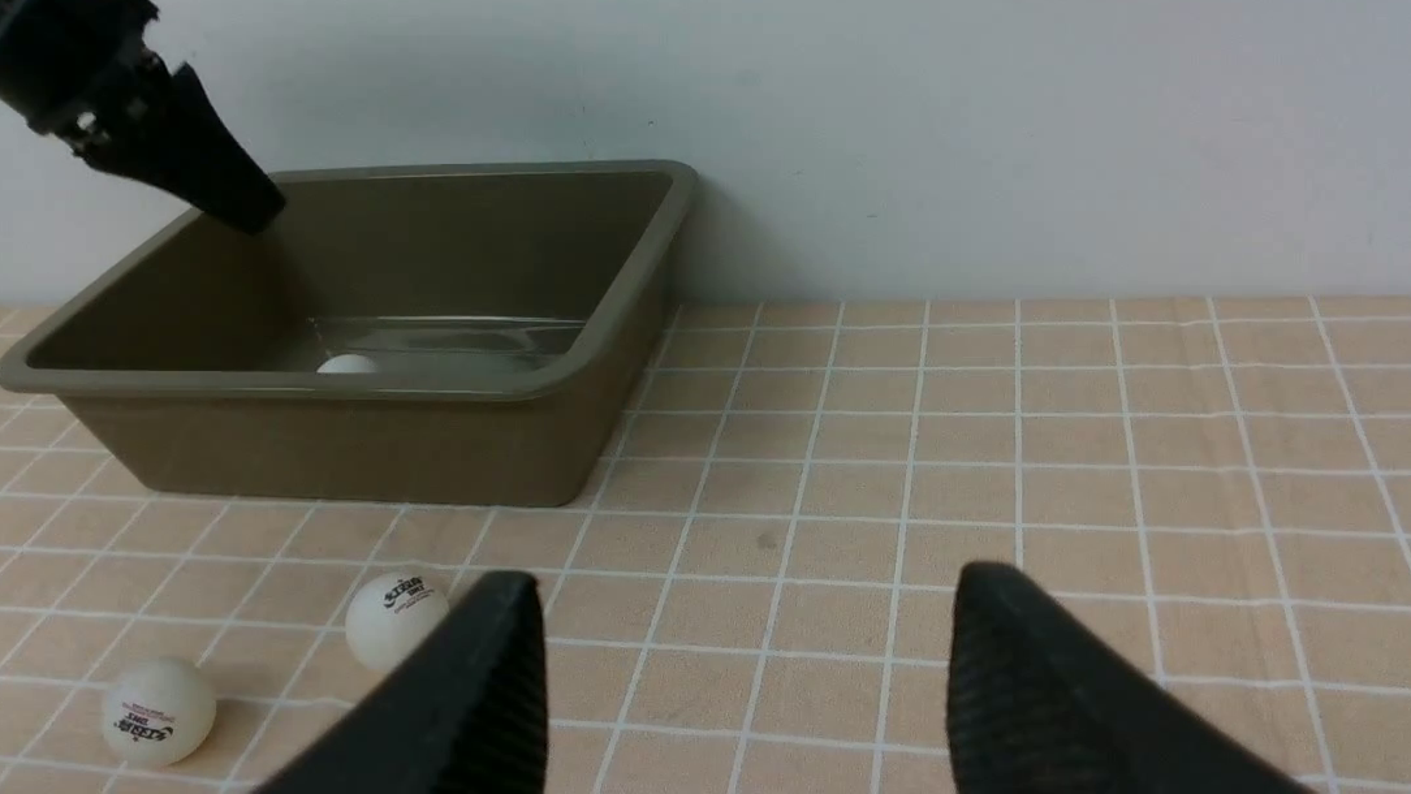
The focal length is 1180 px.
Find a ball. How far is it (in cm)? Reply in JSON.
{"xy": [162, 700], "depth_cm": 44.6}
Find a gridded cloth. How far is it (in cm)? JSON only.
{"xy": [1226, 460], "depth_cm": 51.8}
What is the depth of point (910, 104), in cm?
61.4
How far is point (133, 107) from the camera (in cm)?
46.1
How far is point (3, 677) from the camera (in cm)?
51.6
